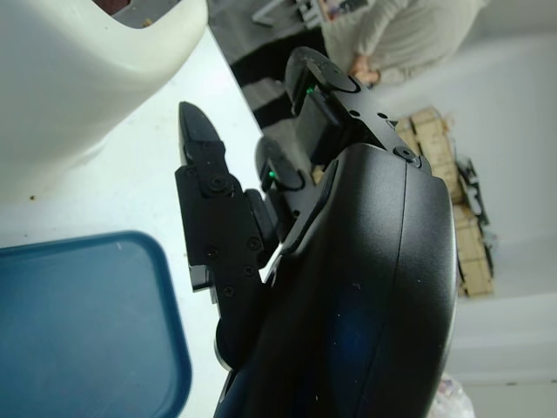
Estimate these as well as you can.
Question: Do you think the spot at pixel (157, 128) or the spot at pixel (497, 209) is closer to the camera?
Answer: the spot at pixel (157, 128)

Question: whether the spot at pixel (47, 126) is farther from the viewer than the spot at pixel (137, 321)
Answer: nope

Question: How far into the scene is the spot at pixel (118, 346), counting from the camera? No need to be exact. Say it as you would aloud.
Answer: two hundred six millimetres

